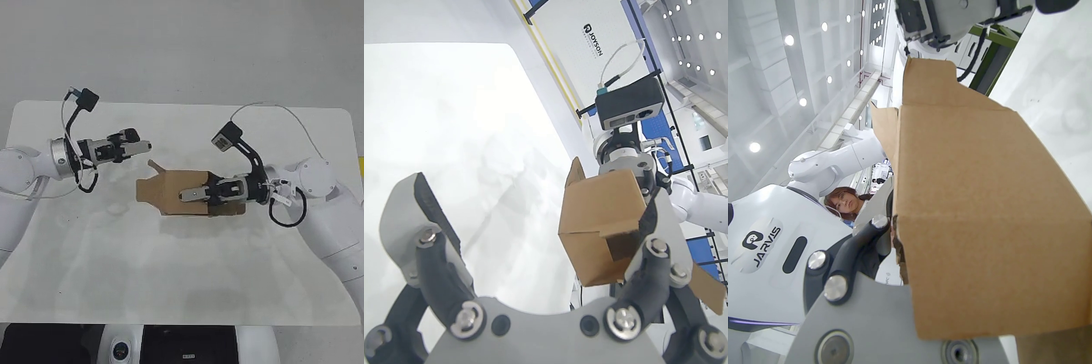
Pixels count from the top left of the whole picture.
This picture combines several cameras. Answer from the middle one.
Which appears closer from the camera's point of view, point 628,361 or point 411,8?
point 628,361

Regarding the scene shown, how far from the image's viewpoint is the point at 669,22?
5137mm

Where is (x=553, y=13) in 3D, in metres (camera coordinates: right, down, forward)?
(0.092, -2.116, 2.503)

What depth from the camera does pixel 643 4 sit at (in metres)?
4.847

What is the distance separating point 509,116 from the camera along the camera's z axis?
1.628 ft

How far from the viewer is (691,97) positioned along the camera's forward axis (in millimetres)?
5368

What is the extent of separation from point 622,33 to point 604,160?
2.818 m

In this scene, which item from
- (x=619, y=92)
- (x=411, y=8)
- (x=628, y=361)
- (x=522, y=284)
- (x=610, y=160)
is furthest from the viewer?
(x=411, y=8)

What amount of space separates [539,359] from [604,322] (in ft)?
0.063

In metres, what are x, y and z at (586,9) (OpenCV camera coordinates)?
(0.481, -2.063, 2.364)

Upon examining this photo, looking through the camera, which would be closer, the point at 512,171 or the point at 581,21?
the point at 512,171

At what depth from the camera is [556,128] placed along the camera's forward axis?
229.0cm

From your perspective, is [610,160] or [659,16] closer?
[610,160]

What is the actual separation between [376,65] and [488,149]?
202mm

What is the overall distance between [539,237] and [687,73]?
731.3 centimetres

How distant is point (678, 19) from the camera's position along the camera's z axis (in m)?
5.029

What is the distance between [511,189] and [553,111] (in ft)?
6.966

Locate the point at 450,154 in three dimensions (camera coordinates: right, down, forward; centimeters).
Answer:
(-14.8, -4.3, 32.2)

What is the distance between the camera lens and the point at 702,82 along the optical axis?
18.176ft

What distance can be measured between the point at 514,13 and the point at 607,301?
3.040 metres

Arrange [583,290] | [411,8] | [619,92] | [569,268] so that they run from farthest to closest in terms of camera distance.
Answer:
1. [583,290]
2. [411,8]
3. [569,268]
4. [619,92]

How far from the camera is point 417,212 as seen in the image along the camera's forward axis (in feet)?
0.271

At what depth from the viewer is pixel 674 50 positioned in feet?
17.824
